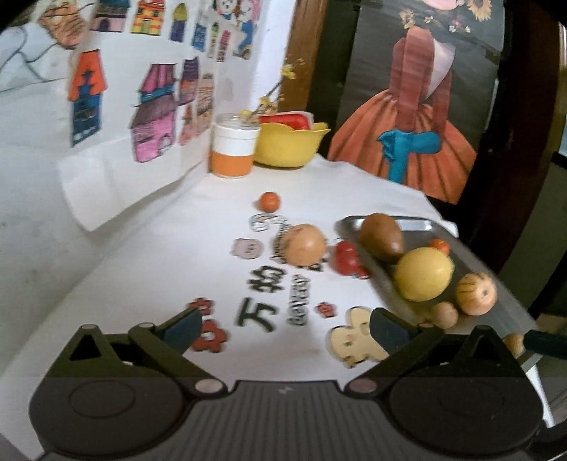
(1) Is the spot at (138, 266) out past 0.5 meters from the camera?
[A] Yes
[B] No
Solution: B
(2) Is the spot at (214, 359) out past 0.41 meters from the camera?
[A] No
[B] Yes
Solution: A
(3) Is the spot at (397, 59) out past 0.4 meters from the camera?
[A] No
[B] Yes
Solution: B
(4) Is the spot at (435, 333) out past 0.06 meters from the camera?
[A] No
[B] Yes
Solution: B
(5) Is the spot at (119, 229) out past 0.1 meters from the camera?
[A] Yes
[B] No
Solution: A
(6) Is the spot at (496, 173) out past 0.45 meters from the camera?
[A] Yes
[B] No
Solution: A
